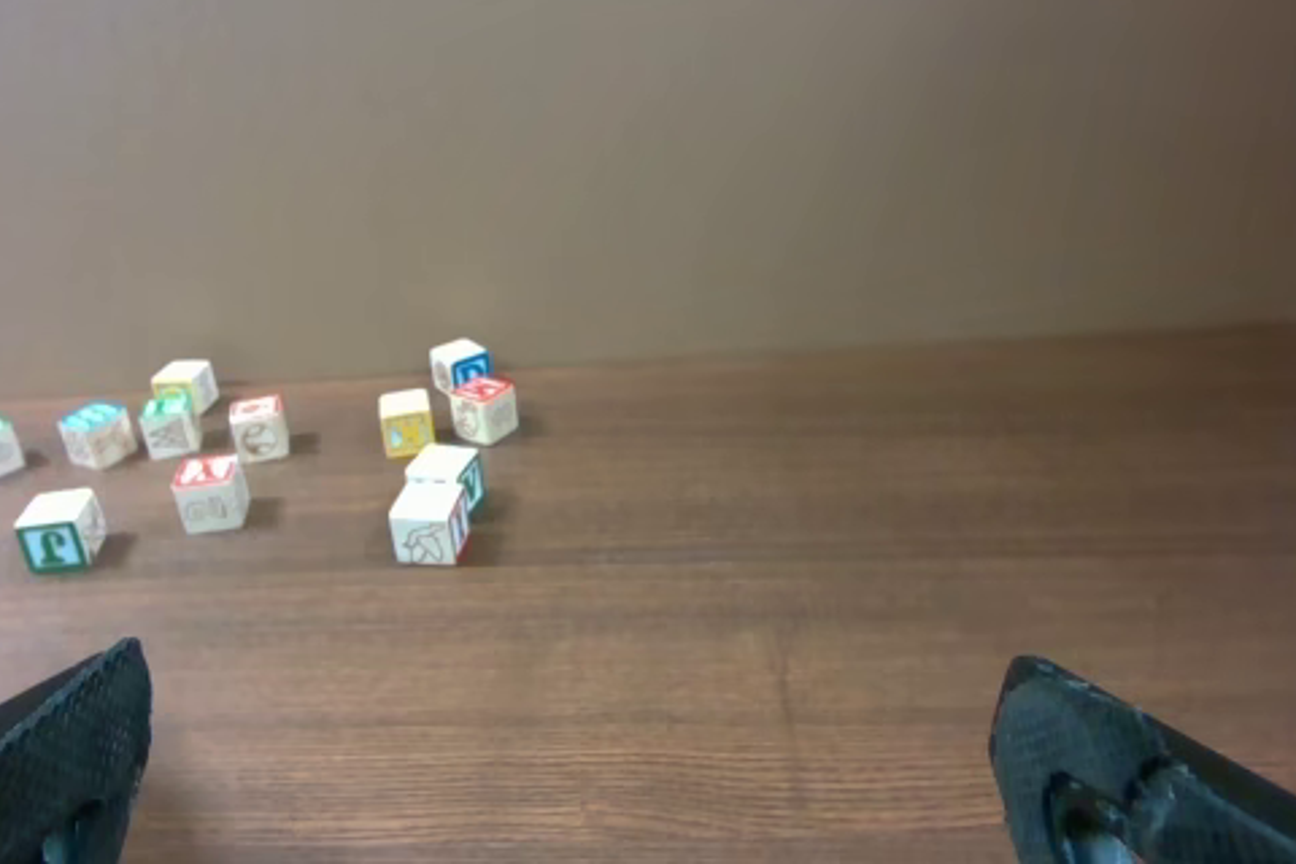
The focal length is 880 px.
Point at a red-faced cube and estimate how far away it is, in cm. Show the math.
Position in the image: (481, 403)
Edge pixels: (480, 380), (488, 444)
Span in pixels = √((488 - 480)² + (444 - 380)²) = 64 px
Physical span ≈ 3.9 cm
Depth = focal length · physical span / span in pixels = 880 · 3.9 / 64 = 53.6 cm
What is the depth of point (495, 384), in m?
0.541
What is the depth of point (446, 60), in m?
0.551
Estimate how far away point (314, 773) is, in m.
0.319
